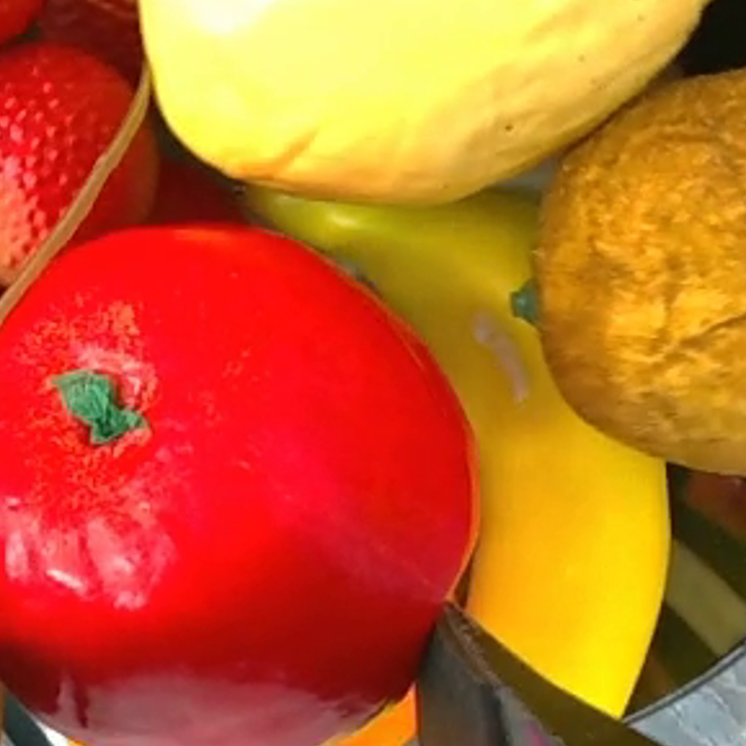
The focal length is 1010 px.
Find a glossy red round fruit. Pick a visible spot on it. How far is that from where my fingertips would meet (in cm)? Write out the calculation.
Where the fingertips would meet: at (214, 631), depth: about 14.9 cm
Glossy red round fruit: at (207, 489), depth: about 12.0 cm
Ahead = object depth - fingertip depth = 12.0 - 14.9 = -2.9 cm
Right of the fingertips: about 0.0 cm
Down from the fingertips: about -2.1 cm
Total distance = sqrt(ahead^2 + right^2 + down^2) = sqrt((-2.9)^2 + 0.0^2 + (-2.1)^2) = 3.6 cm
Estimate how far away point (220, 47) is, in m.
0.12
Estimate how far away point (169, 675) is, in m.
0.13
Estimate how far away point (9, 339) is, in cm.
13.0
